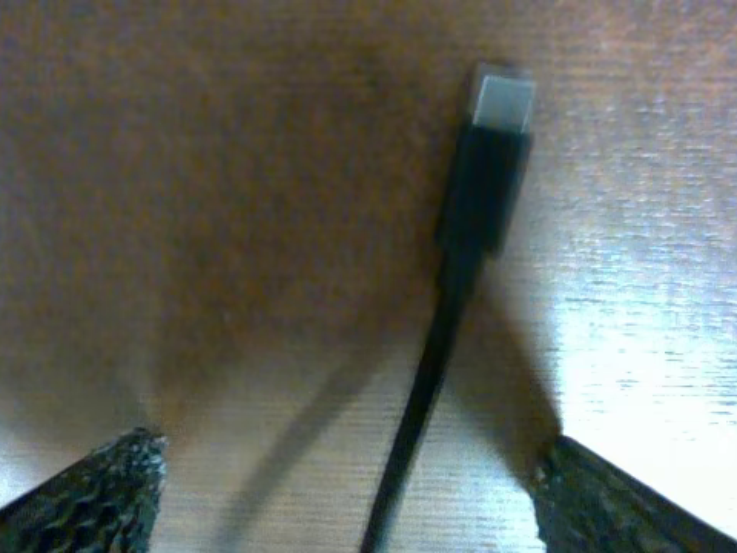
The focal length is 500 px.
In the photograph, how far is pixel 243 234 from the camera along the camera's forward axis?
0.08 metres

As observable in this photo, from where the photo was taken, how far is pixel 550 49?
7.2 cm

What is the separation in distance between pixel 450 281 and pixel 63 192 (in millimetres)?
66

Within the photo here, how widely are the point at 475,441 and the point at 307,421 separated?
0.03 metres

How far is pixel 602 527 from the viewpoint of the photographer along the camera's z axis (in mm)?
74

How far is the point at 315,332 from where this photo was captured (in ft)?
0.29

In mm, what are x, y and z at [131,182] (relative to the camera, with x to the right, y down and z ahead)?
(-39, -15, 80)

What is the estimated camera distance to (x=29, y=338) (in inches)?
3.57

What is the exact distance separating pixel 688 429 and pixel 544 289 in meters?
0.04

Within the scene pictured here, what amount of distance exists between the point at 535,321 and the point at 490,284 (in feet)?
0.04

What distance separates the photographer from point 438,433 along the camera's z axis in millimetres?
96

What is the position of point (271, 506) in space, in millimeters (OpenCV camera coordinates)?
(-20, 48, 103)

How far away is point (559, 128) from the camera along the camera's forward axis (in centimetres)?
7.6

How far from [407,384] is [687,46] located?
6.8cm

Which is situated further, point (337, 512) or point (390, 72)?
point (337, 512)

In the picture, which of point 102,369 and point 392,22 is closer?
point 392,22

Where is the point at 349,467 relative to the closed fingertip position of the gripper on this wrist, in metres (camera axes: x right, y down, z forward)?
(-0.001, 0.003, 0.004)

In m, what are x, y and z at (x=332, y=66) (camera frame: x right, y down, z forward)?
(-0.005, -0.031, 0.073)

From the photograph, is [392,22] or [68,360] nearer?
[392,22]

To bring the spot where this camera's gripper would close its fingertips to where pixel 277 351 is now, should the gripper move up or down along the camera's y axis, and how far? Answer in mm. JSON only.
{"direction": "up", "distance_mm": 21}

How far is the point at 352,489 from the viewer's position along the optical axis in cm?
10.1

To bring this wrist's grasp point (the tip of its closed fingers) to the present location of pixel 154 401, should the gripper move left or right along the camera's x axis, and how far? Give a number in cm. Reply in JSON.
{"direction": "left", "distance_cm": 3.8}

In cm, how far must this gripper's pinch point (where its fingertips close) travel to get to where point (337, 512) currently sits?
1.7

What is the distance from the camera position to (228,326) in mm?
89

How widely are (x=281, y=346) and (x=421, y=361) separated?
0.083 ft
